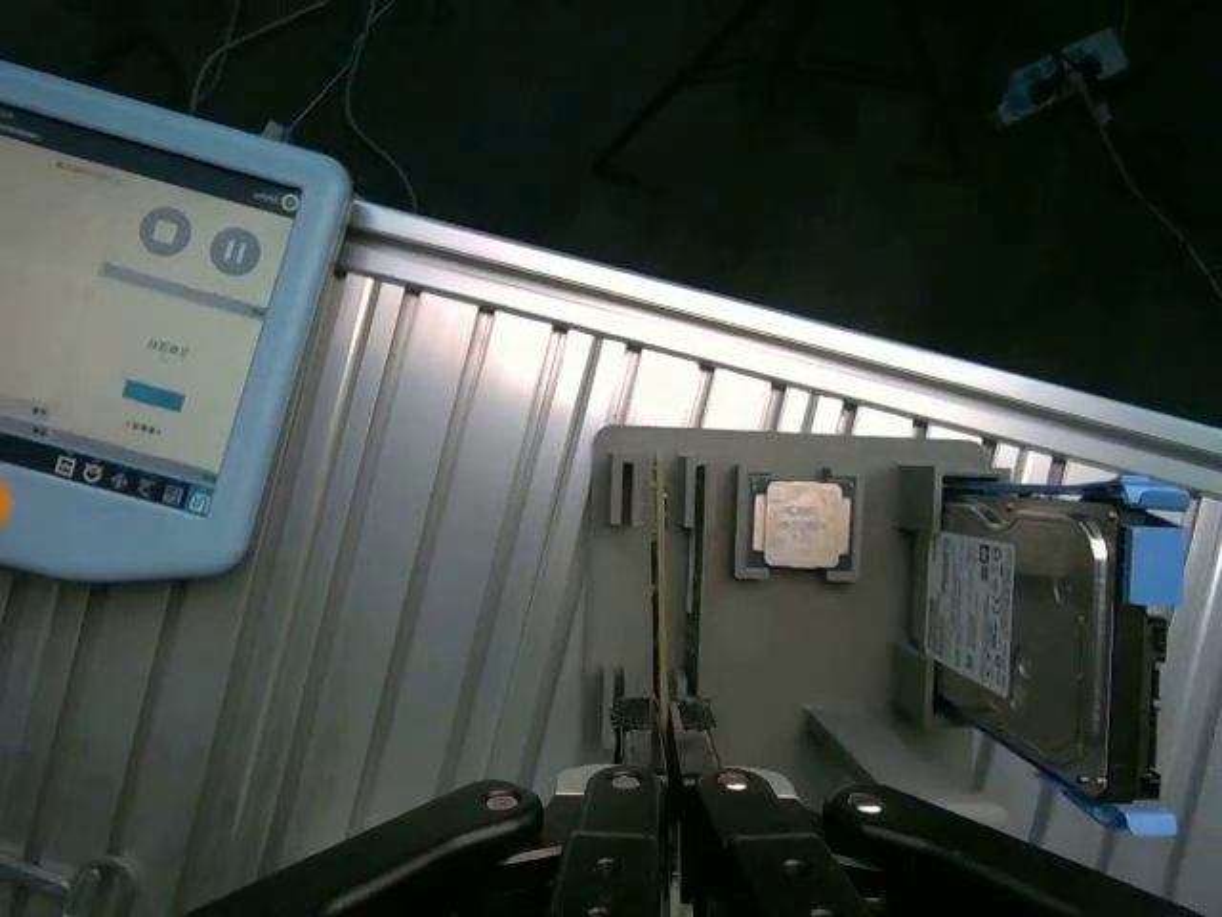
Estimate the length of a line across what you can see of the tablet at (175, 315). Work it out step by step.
Real size ≈ 22.2 cm
Edges: (175, 113), (175, 577)
Apparent size = 577 - 113 = 464 px
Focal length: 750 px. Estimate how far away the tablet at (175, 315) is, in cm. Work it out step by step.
Distance from the camera = focal length × real size / apparent size = 750 × 22.2 / 464 = 35.9 cm
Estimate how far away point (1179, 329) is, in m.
1.265
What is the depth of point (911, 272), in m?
1.242
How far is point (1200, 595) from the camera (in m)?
0.409
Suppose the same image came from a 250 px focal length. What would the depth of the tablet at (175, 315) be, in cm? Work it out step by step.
Distance from the camera = focal length × real size / apparent size = 250 × 22.2 / 464 = 12.0 cm
